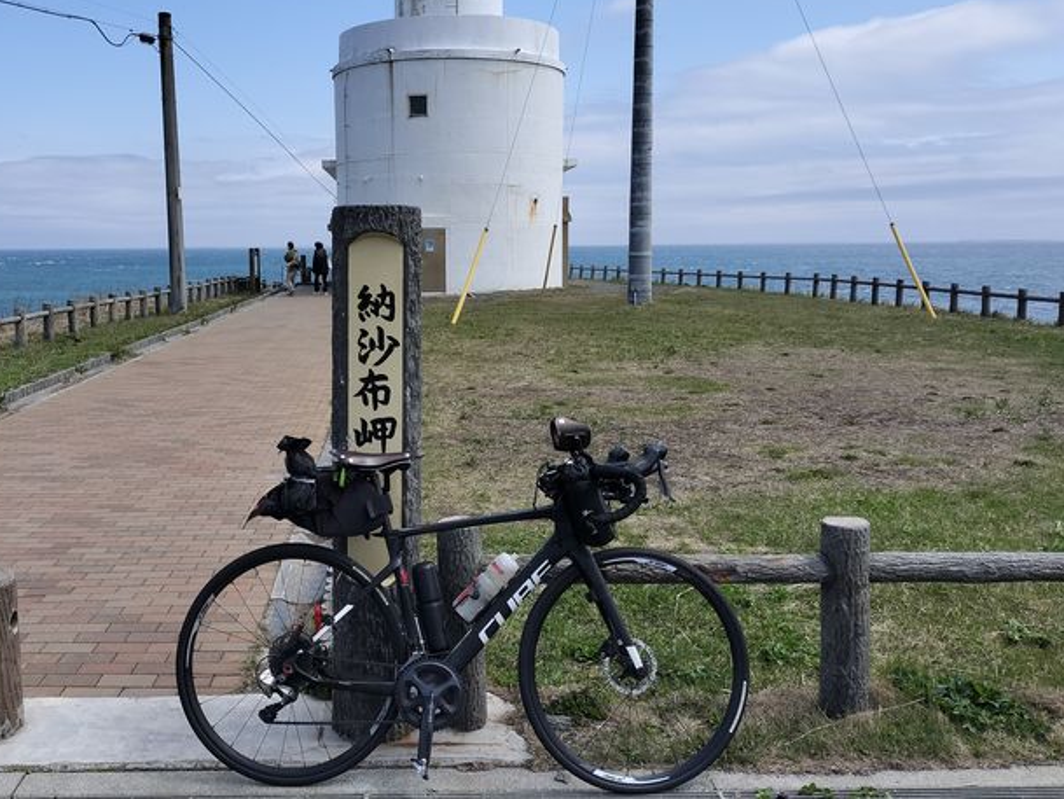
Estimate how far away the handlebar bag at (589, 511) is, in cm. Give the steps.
Edge pixels: (575, 481), (602, 546)
Real span ≈ 23.1 cm
Span in pixels = √((602 − 575)² + (546 − 481)²) = 70 px
Focal length ≈ 1030 px
Depth = focal length × real span ÷ span in pixels = 1030 × 23.1 ÷ 70 = 339.9 cm
